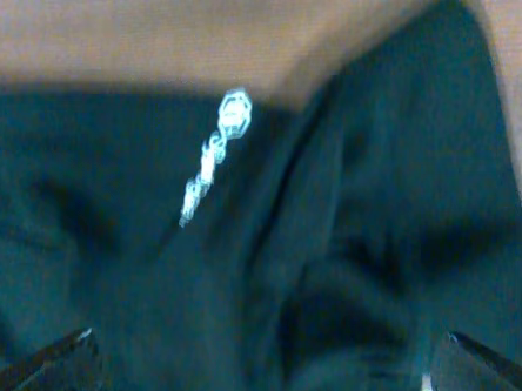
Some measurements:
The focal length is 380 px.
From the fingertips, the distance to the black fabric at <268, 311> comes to 17.0 cm.
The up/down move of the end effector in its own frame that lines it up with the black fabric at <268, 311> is 10.0 cm down.
